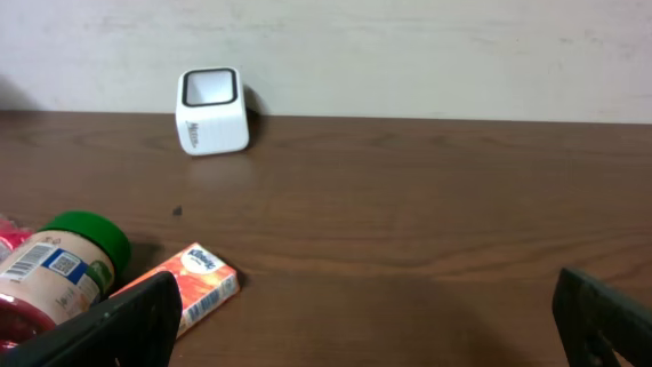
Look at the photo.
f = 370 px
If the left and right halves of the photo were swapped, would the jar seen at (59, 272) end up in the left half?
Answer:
no
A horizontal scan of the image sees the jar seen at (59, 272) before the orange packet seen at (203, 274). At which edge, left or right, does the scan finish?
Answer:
right
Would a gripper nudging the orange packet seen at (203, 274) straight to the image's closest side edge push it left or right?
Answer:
left
